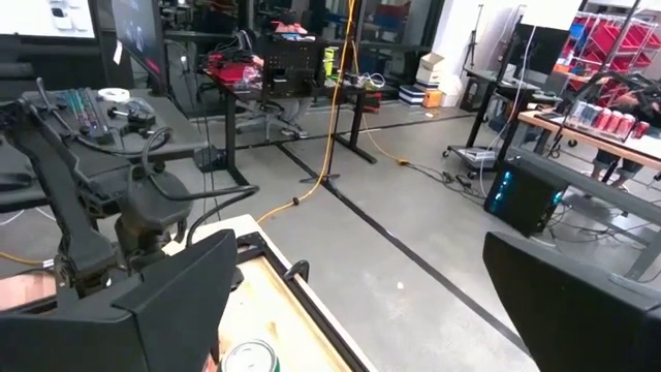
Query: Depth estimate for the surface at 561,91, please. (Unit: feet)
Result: About 10 feet from the camera.
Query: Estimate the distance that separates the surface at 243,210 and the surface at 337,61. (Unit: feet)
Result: ~5 feet
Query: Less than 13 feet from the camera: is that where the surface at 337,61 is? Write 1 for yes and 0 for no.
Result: 1
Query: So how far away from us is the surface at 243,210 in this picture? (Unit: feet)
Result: It's about 8 feet away.
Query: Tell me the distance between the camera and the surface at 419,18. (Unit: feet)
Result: I'd say 17 feet.
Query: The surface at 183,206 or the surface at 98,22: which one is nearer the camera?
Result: The surface at 183,206, it seems.
